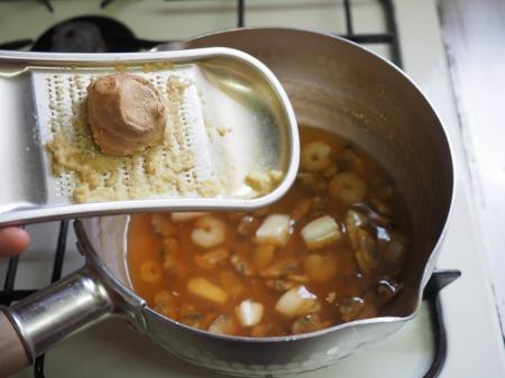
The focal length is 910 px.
Q1. Hey, how wide's the ginger pulp on grater at (138, 138) in mm? Format: JSON
A1. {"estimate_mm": 61}

Q2. Could you tell me the width of the sauce in pot in mm? Format: JSON
A2. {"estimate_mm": 151}

Q3. Check whether the pot rim measures more than 68 mm from side to side. Format: JSON
A3. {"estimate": true}

